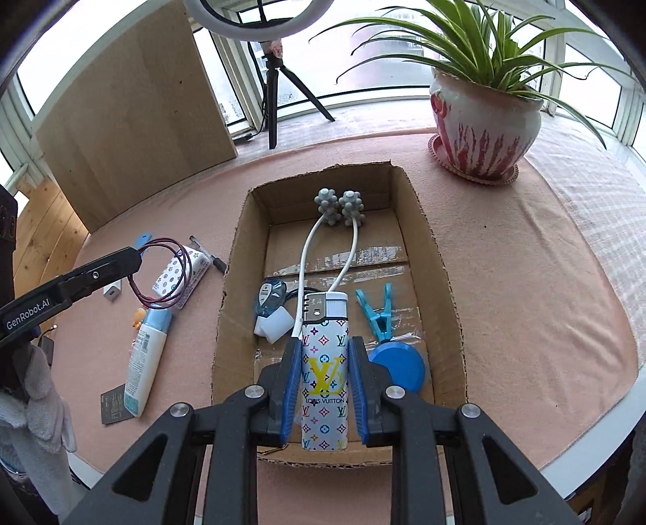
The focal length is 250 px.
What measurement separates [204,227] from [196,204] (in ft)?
0.25

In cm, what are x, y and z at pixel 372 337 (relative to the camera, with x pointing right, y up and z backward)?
(4.3, -5.0, -21.2)

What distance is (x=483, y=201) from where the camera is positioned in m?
0.27

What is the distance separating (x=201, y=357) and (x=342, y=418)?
0.20 metres

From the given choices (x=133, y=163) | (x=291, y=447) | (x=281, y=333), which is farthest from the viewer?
(x=133, y=163)

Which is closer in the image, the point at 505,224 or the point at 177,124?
the point at 505,224

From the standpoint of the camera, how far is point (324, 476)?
161mm

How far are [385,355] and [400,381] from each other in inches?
0.94

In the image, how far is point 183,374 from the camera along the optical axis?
0.23 meters

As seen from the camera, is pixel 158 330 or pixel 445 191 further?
pixel 445 191

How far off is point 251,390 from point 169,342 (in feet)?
0.81

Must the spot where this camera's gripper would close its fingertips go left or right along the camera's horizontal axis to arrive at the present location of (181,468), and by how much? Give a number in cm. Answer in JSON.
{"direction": "left", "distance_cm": 3.9}

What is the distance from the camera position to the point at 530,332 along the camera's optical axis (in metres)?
0.18

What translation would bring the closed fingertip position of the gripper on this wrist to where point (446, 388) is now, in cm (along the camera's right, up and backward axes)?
(8.6, -4.0, -2.0)

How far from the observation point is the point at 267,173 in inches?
14.97

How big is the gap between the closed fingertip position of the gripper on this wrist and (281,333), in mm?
98

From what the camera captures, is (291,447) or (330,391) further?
(291,447)

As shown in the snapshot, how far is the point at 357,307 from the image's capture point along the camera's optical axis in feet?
0.75

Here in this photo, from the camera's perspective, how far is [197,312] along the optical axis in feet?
0.89

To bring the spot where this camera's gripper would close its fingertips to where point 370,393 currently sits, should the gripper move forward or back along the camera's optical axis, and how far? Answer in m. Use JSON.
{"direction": "back", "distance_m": 0.052}

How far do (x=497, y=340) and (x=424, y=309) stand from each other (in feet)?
0.27

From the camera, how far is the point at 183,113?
0.35m

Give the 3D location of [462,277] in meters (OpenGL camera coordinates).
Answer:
(0.140, 0.003, -0.225)

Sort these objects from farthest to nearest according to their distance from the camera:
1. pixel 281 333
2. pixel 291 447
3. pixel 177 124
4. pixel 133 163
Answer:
pixel 133 163 → pixel 177 124 → pixel 281 333 → pixel 291 447

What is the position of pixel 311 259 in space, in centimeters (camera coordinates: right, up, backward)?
(-1.4, 2.2, -26.4)

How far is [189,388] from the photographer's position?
0.730ft

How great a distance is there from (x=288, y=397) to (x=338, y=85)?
636 mm
